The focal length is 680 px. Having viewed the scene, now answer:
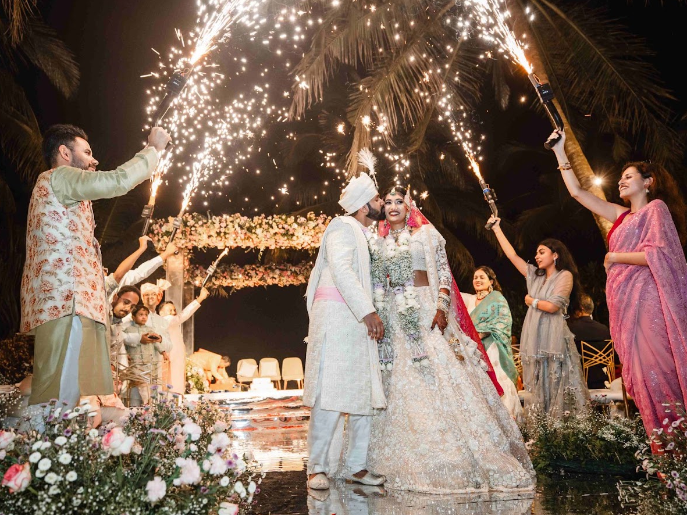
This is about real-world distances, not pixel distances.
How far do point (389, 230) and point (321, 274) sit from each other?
0.70 metres

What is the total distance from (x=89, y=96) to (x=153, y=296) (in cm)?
1054

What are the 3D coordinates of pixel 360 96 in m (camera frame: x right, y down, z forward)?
(0.27, -2.54, 10.78)

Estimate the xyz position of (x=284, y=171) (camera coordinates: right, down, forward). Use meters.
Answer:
(-1.79, -2.58, 20.62)

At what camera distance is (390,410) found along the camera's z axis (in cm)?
481

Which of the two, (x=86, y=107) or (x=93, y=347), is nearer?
(x=93, y=347)

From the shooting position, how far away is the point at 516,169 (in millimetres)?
21712

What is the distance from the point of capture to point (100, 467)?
7.81ft

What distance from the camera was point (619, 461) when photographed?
504cm

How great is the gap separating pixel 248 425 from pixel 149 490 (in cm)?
835

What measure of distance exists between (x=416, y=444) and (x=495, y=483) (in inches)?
23.0

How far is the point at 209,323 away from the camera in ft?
71.1

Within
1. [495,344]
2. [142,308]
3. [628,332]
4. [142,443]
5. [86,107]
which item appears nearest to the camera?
[142,443]

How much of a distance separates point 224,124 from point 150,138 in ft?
33.4

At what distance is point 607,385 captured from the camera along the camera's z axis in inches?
363

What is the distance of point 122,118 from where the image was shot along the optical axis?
60.5ft

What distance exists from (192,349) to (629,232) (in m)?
10.2

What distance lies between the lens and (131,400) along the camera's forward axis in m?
8.65

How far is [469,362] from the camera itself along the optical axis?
4.98 meters

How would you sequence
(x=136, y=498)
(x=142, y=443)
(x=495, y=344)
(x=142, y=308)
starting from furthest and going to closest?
1. (x=142, y=308)
2. (x=495, y=344)
3. (x=142, y=443)
4. (x=136, y=498)

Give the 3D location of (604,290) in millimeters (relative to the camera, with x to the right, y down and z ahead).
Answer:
(6923, 892, 18075)

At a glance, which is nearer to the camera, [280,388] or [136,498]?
[136,498]

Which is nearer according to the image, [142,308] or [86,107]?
[142,308]
